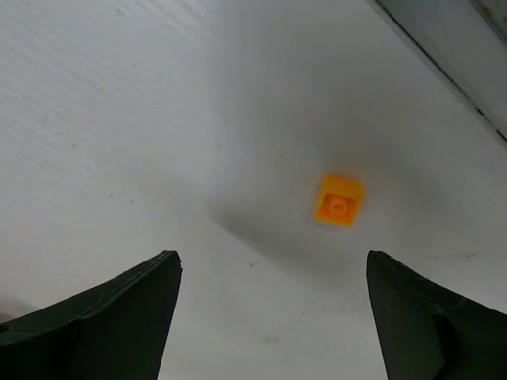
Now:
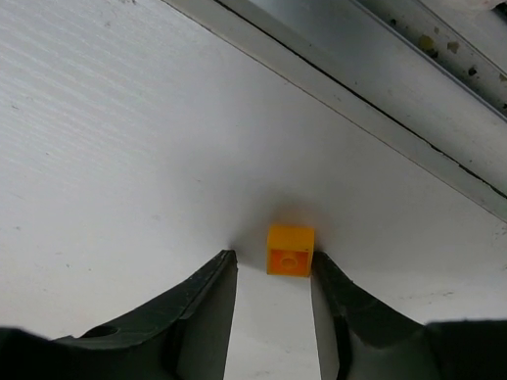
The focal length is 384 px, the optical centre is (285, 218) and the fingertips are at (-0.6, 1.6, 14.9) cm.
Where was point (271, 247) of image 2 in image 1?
[325, 191]
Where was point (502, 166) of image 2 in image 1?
out of view
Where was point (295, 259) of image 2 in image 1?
[344, 205]
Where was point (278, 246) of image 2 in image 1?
[332, 190]
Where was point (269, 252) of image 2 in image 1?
[322, 196]
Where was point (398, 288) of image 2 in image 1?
[425, 247]
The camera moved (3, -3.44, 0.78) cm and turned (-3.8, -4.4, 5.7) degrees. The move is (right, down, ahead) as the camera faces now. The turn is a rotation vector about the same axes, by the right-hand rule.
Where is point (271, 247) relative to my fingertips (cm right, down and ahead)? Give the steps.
Match in image 1: (325, 191)
Lens distortion: small
Without the rotation = (325, 191) rotated by (3.8, 4.4, -5.7) degrees = (351, 159)
Parallax in y = 159 - 247 = -88 px
Pixels from centre = 159 - 218 = -59 px
Depth = (focal length * move down - pixels from centre * move ahead) / parallax = (384 * (-3.44) - (-59) * 0.78) / (-88) = (-1320.96 - (-46.02)) / (-88) = -1274.94 / (-88) = 14.5 cm
Right of the camera = (x - centre x) * depth / focal length = (271 - 285) * 14.5 / 384 = -0.5 cm
Down from the camera = (y - centre y) * depth / focal length = (247 - 218) * 14.5 / 384 = 1.1 cm
Offset = (right, down, depth) - fingertips = (-0.5, 1.1, 14.5) - (-0.6, 1.6, 14.9) = (0.1, -0.5, -0.4) cm
Would the fingertips close on that exact spot? yes
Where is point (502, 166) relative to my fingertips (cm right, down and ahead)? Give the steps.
Match in image 1: out of view, so can't triangulate
Estimated depth ≈ 13.3 cm
Right of the camera = (x - centre x) * depth / focal length = (502 - 285) * 13.3 / 384 = 7.5 cm
Down from the camera = (y - centre y) * depth / focal length = (166 - 218) * 13.3 / 384 = -1.8 cm
Offset = (right, down, depth) - fingertips = (7.5, -1.8, 13.3) - (-0.6, 1.6, 14.9) = (8.1, -3.4, -1.6) cm
Would the fingertips close on that exact spot? no
